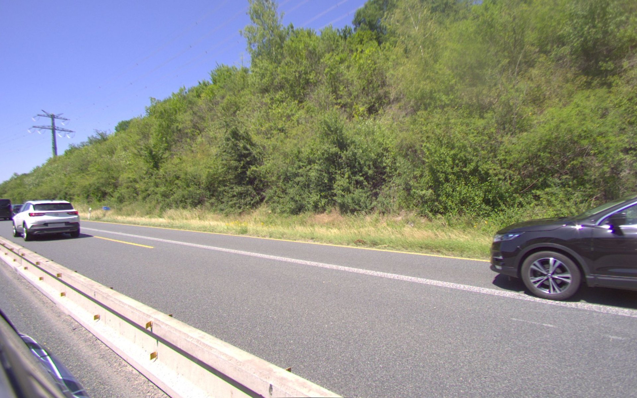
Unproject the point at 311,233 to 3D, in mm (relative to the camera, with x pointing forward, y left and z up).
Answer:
(12400, 95, -1301)

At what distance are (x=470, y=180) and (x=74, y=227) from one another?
14.6 meters

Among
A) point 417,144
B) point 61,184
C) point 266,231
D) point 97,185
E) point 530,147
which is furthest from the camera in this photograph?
point 61,184

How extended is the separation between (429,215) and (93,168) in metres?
42.8

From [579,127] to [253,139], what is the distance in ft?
51.7

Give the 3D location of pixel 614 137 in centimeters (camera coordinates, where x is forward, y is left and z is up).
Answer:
(927, -844, 163)

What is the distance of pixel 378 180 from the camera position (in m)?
14.8

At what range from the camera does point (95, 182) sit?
1393 inches

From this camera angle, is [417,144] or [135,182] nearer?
[417,144]

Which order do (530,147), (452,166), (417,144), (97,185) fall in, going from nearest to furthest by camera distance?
(530,147), (452,166), (417,144), (97,185)

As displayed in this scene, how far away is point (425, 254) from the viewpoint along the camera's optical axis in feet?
28.0

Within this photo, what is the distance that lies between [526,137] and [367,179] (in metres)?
6.63

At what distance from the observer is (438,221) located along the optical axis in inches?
464

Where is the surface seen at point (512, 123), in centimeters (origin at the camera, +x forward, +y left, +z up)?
(1385, -834, 301)

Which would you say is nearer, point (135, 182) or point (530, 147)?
point (530, 147)

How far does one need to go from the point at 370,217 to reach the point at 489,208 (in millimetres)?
4563

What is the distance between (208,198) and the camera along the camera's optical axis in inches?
889

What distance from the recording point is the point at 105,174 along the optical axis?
35340 mm

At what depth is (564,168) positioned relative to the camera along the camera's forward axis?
10435 mm

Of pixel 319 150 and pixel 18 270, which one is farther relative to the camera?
pixel 319 150

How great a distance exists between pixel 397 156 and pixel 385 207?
272cm

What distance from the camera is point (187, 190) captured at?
23261 millimetres

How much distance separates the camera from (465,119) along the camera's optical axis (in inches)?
478
